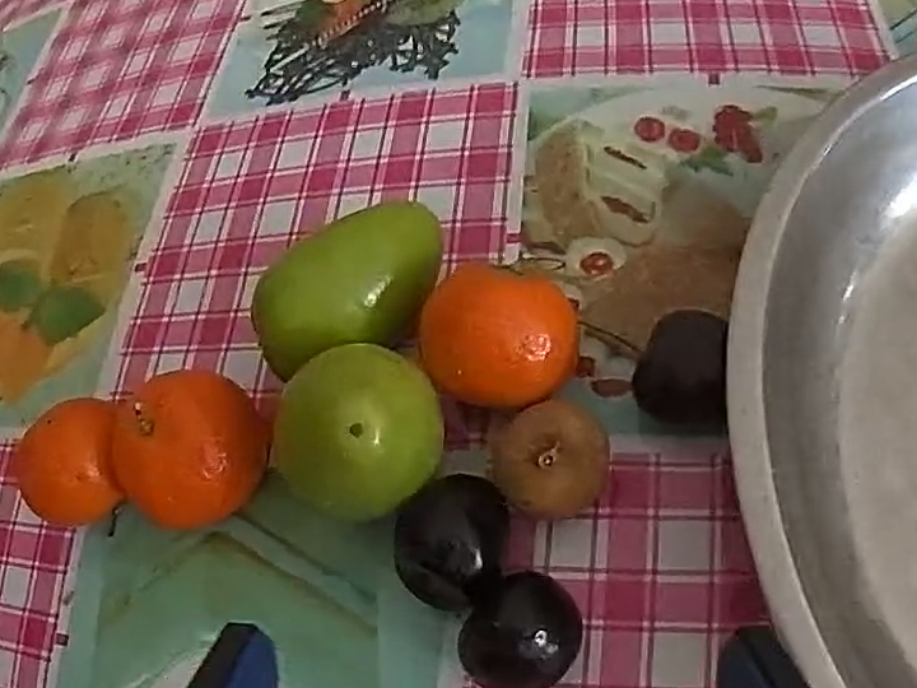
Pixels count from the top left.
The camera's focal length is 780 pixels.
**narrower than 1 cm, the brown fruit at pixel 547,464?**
No

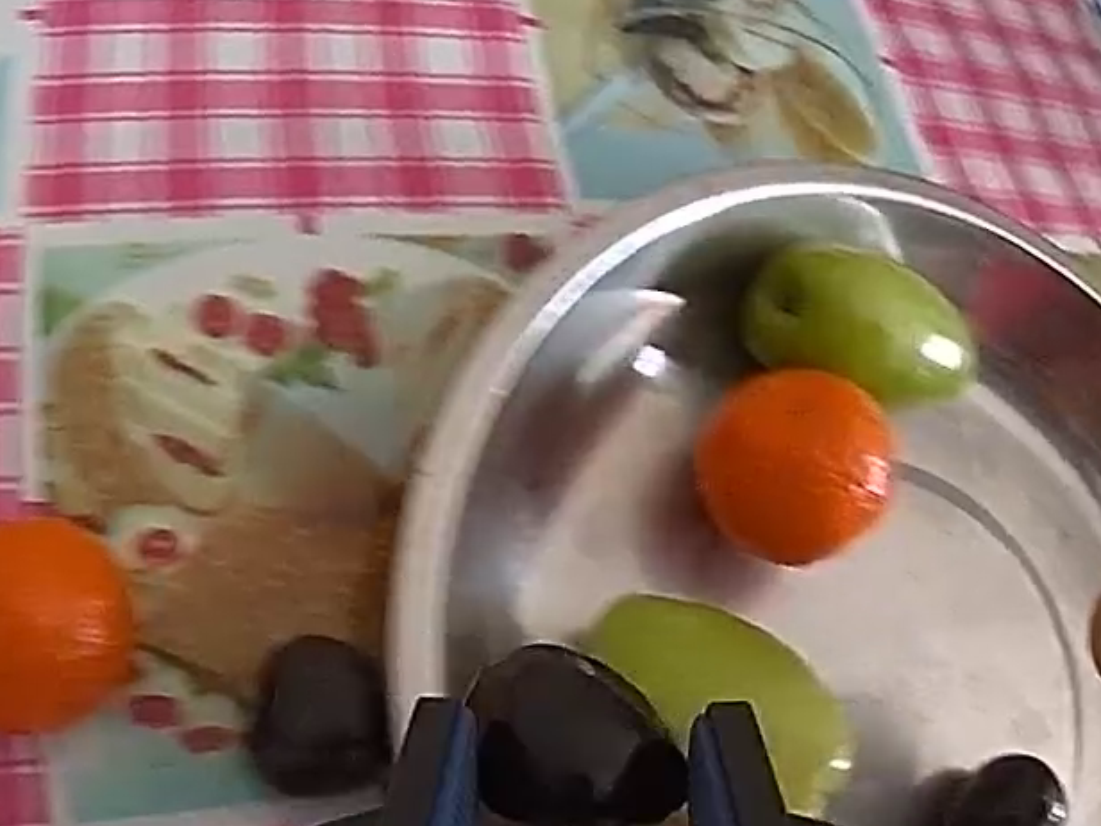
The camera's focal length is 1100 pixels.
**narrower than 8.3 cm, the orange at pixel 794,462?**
Yes

